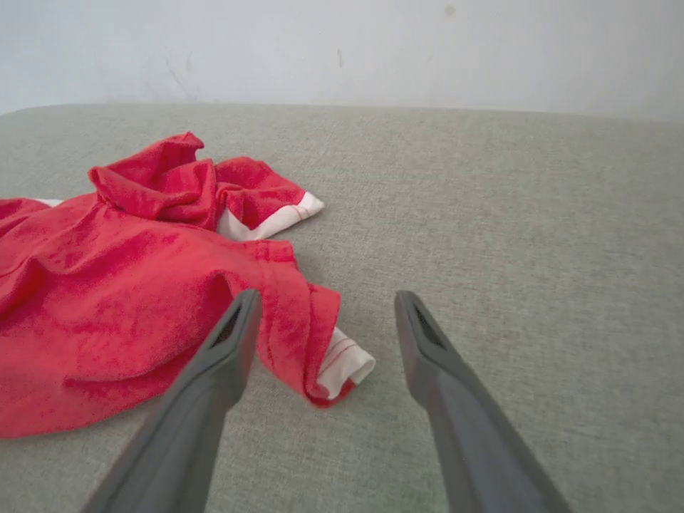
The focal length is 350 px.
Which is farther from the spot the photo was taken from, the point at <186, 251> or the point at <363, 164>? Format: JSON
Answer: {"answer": "point at <363, 164>"}
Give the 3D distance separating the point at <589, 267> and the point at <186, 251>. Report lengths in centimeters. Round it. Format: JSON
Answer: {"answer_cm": 19}
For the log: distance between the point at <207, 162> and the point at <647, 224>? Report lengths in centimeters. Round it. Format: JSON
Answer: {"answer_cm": 26}
